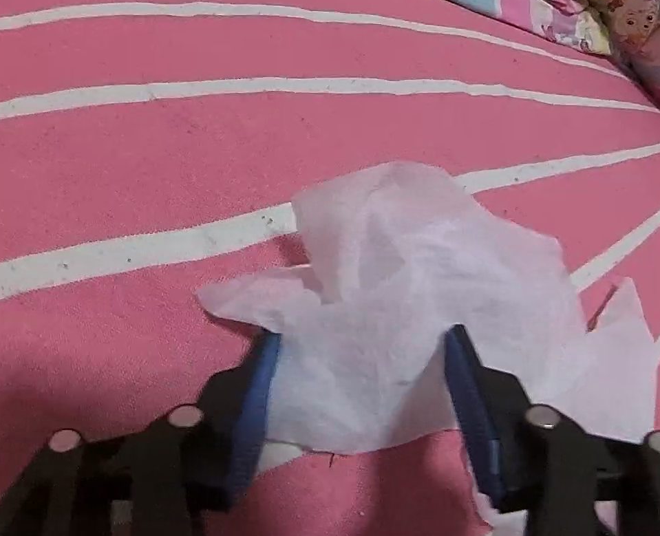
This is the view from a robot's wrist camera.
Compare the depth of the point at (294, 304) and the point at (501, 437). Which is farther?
The point at (294, 304)
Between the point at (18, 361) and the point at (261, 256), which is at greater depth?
The point at (261, 256)
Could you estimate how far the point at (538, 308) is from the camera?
Approximately 12.9 cm
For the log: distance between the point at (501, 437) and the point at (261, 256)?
Approximately 8.7 cm
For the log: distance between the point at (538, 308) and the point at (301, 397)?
Approximately 8.3 cm
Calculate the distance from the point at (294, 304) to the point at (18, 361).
Approximately 7.8 cm
